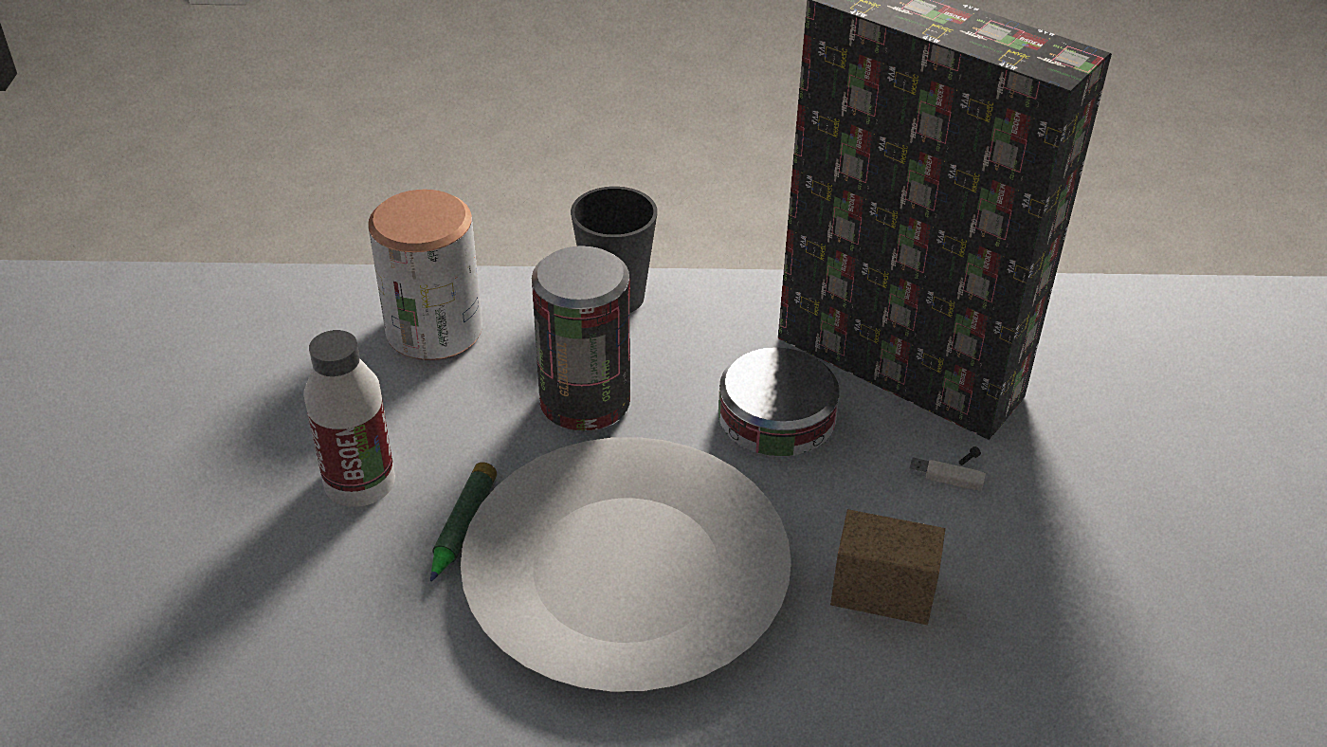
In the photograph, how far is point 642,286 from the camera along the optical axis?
109.0cm

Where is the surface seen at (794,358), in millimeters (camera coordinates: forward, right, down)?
(1010, 95, -11)

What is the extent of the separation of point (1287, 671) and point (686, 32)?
2067mm

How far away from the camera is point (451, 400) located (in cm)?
102.4

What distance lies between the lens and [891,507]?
3.120 feet

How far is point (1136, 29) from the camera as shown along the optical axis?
2.739 m

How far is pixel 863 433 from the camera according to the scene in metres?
1.003

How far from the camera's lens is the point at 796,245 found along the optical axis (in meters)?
1.012

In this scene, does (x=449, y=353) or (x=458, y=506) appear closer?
(x=458, y=506)

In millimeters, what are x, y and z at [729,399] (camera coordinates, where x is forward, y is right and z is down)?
(979, 46, 18)

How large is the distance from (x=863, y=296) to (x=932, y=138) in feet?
0.487

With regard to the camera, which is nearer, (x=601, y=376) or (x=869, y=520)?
(x=869, y=520)

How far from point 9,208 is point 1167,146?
6.375 ft

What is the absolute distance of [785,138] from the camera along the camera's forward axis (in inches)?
95.97

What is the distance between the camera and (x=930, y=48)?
0.851 m

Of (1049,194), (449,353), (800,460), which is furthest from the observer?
(449,353)

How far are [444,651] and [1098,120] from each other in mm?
1969
